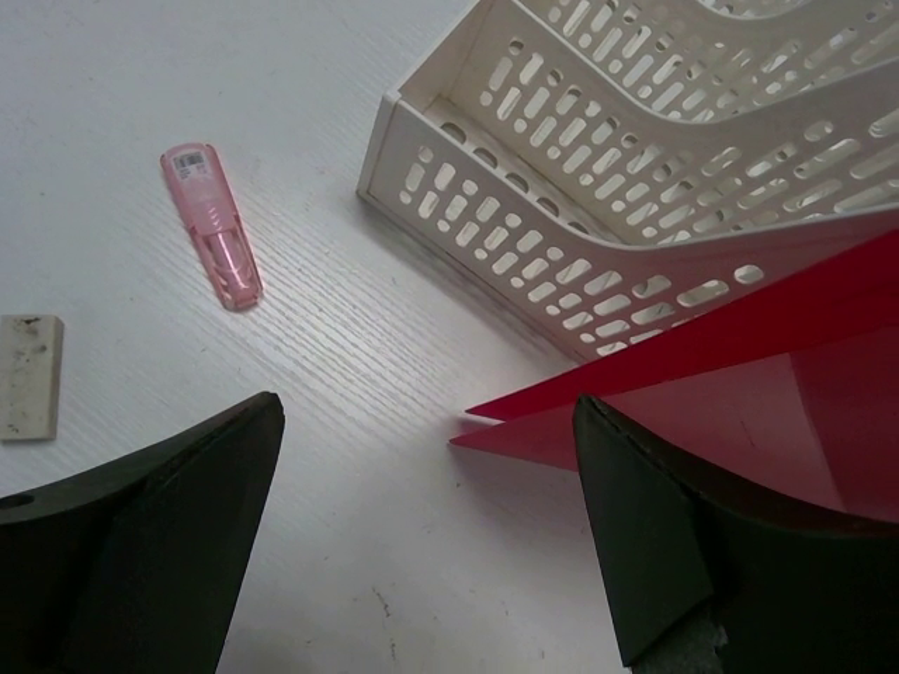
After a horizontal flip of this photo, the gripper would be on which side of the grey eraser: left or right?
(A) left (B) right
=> A
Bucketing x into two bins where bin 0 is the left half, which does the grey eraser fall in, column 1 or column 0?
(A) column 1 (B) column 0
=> B
